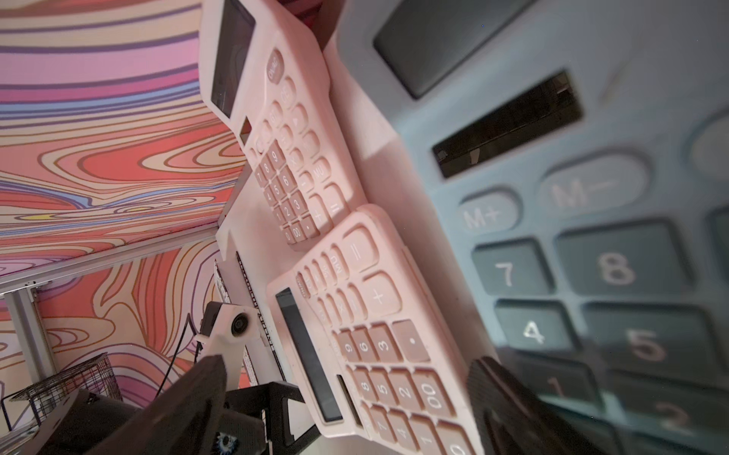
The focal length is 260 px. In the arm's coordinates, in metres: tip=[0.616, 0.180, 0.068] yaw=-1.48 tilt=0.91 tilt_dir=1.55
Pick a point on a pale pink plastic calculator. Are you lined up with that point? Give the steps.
Pale pink plastic calculator: pixel (373, 354)
Where the gripper would land if lowered straight down: (409, 332)
Offset right in the picture ≈ -0.021 m
Offset up in the picture ≈ -0.027 m
Picture right, in the arm's axes = (cos(yaw), sin(yaw)) = (cos(-1.48), sin(-1.48)) = (0.091, -0.996)
Picture up, in the arm's axes = (-sin(yaw), cos(yaw)) = (0.996, 0.091)
Move = offset right × picture right + offset up × picture up = -0.021 × (0.091, -0.996) + (-0.027) × (0.996, 0.091) = (-0.029, 0.018) m
Goal = tip + move = (0.616, 0.180) + (-0.029, 0.018) = (0.587, 0.198) m
Distance to move = √((-0.029)² + 0.018²) = 0.034 m
Lined up (within 0.02 m)? 0.034 ≥ 0.02, so no
